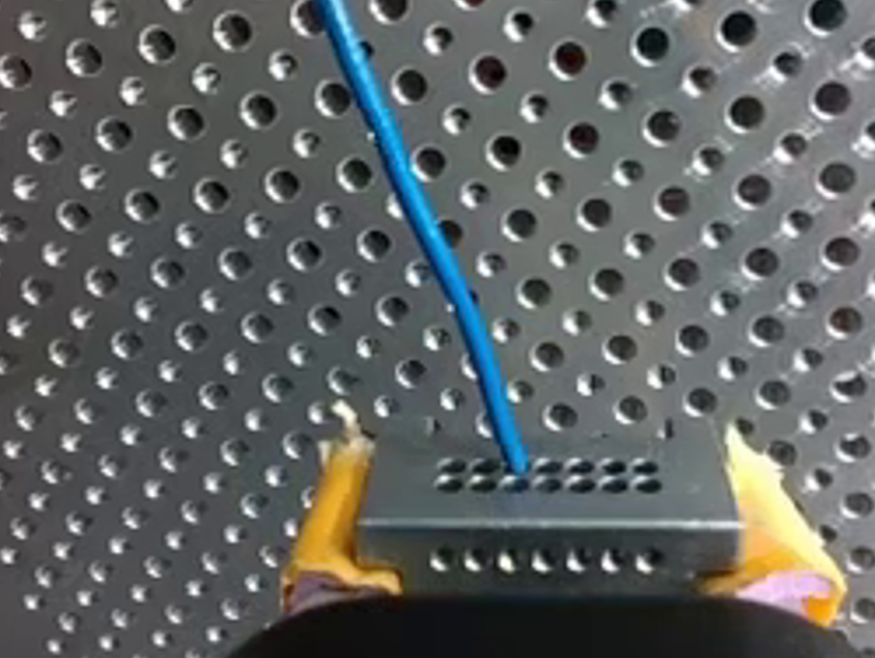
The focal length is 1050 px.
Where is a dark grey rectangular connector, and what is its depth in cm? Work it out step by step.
Location: (614, 523)
Edges: (361, 518), (735, 509)
Size in pixels = √((735 - 361)² + (518 - 509)²) = 374 px
True size ≈ 4.0 cm
Depth = focal length · true size / size in pixels = 1050 · 4.0 / 374 = 11.2 cm
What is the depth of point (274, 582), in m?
0.344
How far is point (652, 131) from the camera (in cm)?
26.3
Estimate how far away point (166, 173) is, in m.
0.281
